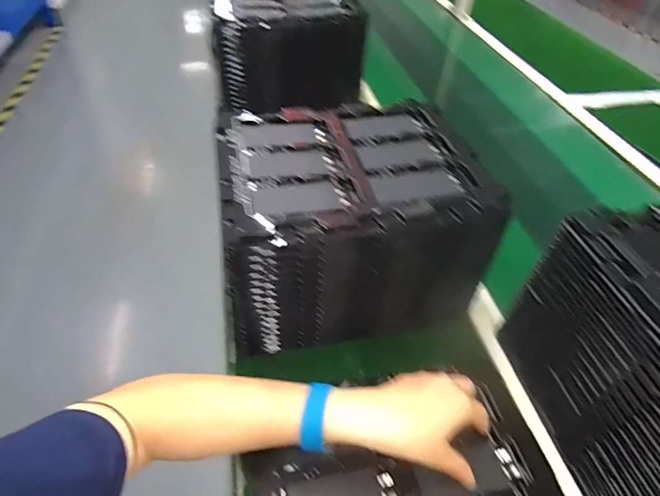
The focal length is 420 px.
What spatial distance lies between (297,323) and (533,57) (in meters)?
1.363

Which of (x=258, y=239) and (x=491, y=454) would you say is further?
(x=491, y=454)

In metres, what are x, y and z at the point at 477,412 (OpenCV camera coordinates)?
(0.131, 0.146, 0.377)

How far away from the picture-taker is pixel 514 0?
1323 millimetres

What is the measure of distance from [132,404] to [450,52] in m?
1.428

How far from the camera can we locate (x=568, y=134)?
820 millimetres

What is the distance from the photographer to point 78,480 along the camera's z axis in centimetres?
25.1

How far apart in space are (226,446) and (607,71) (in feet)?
5.155

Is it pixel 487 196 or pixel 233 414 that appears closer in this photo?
pixel 233 414

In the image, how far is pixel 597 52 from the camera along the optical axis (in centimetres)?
135.3

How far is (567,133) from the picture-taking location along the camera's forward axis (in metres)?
0.822

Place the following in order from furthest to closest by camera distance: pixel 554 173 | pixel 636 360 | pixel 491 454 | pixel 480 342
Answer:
pixel 554 173
pixel 480 342
pixel 491 454
pixel 636 360

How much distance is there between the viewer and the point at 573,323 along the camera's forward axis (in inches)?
15.28

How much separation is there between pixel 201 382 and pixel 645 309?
362 mm

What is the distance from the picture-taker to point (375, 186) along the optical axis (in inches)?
16.73

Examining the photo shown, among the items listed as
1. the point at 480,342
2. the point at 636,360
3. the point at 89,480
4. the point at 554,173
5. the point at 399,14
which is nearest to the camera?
the point at 89,480

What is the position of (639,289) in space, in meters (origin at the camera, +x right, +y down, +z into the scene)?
(0.239, 0.033, 0.334)

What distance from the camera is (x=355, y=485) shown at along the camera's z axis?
15.07 inches

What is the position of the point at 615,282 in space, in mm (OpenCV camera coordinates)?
(231, 28, 349)

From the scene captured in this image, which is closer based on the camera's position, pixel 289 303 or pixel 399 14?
pixel 289 303

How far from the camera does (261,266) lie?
0.396 metres

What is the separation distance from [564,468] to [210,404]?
13.34 inches

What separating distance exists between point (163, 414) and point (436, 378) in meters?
0.233
